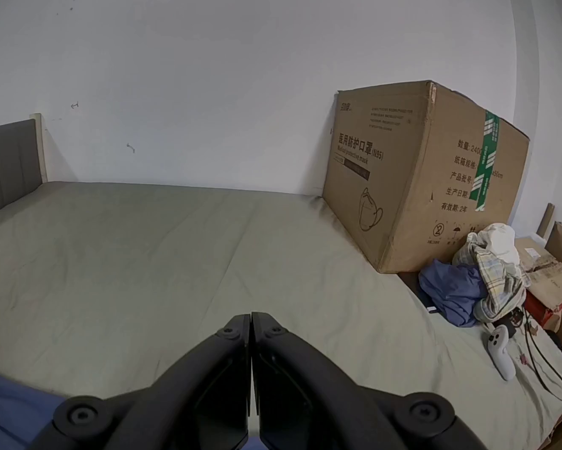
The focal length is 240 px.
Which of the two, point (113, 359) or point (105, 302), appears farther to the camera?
point (105, 302)

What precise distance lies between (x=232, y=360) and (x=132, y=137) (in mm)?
1149

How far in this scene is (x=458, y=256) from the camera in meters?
0.560

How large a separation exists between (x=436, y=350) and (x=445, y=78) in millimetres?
1302

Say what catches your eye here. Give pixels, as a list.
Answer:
- white controller (501, 353)

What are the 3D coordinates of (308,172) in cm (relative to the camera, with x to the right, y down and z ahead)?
(12.9, -24.1, 110.7)

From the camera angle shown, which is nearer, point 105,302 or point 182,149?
point 105,302

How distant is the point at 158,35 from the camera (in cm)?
72.5

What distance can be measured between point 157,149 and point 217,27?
1.993 ft

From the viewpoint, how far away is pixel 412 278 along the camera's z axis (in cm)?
60.4

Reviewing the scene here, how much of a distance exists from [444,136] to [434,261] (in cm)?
32.8

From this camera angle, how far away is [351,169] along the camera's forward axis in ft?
2.742

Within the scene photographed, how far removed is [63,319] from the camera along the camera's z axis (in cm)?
29.6

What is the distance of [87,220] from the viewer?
615 mm

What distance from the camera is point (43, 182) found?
0.849 meters

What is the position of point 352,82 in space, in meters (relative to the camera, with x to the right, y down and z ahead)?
(0.336, -0.629, 0.939)

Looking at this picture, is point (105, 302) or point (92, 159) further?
point (92, 159)

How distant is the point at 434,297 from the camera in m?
0.508
